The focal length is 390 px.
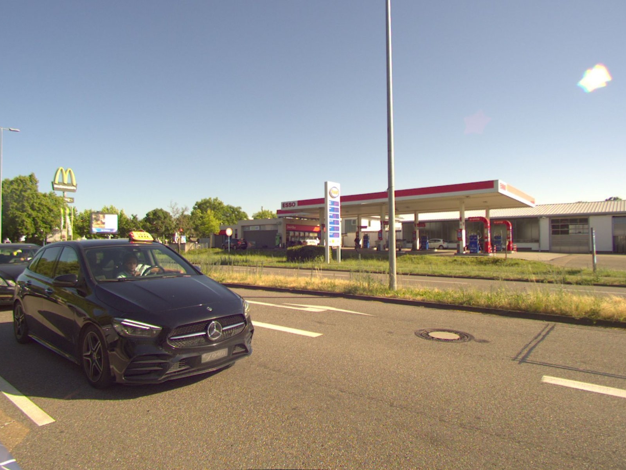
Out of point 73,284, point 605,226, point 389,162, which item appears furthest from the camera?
point 605,226

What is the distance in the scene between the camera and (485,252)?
35537 millimetres

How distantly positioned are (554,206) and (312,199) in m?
36.3

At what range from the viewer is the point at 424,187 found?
35.5 meters

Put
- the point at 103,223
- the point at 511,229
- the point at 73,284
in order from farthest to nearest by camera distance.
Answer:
the point at 103,223, the point at 511,229, the point at 73,284

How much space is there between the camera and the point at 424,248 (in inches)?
1885

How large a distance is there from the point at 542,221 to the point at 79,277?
182 ft

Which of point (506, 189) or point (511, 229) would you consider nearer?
point (506, 189)

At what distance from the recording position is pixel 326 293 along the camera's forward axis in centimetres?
1034

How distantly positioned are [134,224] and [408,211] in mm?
46523

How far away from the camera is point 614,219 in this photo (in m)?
46.8

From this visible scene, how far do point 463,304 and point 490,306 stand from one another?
496 millimetres

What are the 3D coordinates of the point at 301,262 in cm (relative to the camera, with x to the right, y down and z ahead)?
(-99, 221, 3236)

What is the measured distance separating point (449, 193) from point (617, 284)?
1809 cm

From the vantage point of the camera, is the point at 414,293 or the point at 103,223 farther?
the point at 103,223

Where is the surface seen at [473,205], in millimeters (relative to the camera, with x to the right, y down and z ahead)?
(17005, -3054, 42765)

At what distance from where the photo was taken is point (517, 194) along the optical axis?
3696 cm

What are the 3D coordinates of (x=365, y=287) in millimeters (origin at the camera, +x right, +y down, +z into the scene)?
(1344, 1319, 10298)

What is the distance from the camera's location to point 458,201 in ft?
128

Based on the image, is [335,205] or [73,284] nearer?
[73,284]

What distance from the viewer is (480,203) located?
1630 inches

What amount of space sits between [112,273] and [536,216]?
54.6 meters

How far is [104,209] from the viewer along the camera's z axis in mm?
68178
